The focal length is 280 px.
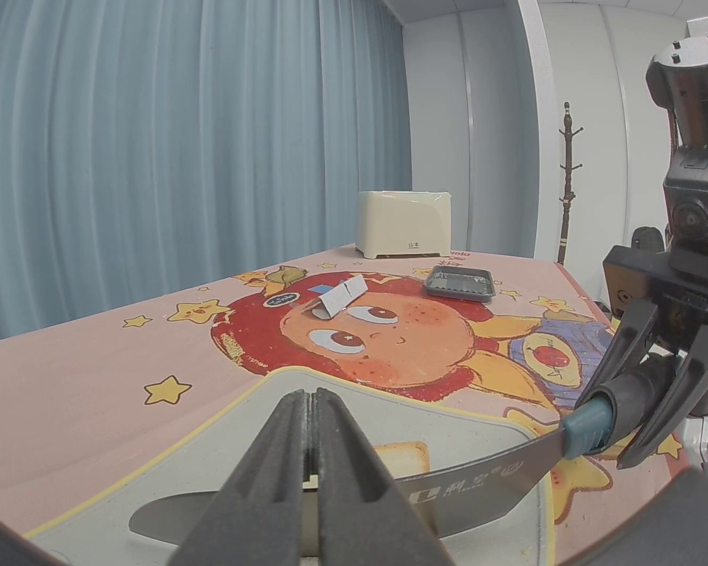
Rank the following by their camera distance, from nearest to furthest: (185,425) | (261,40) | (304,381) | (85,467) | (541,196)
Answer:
1. (85,467)
2. (185,425)
3. (304,381)
4. (261,40)
5. (541,196)

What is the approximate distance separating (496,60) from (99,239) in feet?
11.068

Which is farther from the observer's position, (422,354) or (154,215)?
(154,215)

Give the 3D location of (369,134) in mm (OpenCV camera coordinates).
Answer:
(145, -1116, 1937)

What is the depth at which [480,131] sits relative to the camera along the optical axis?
244.8 centimetres

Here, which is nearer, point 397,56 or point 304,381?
point 304,381

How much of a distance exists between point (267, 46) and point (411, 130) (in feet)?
6.941

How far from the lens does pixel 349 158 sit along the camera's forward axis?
173.3cm

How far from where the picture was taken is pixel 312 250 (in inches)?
59.99

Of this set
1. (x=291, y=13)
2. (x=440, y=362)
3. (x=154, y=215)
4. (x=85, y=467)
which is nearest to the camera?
(x=85, y=467)

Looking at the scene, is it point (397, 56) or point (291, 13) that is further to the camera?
point (397, 56)

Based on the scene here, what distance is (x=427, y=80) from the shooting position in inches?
98.24

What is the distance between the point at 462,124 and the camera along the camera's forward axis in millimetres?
2507

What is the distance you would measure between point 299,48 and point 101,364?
163.3 centimetres

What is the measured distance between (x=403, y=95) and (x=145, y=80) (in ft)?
8.532

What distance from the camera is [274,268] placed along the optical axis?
55.3cm

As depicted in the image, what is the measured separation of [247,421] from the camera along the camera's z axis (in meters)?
0.161

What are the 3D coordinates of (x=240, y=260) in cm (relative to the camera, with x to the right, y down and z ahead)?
(-46.3, -8.7, 107.3)

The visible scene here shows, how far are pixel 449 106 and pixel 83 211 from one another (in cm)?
311.0

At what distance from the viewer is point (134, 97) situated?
1.836 feet

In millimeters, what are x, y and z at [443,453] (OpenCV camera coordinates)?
(54, 98, 147)

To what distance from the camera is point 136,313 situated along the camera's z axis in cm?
29.6

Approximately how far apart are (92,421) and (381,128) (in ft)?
8.107
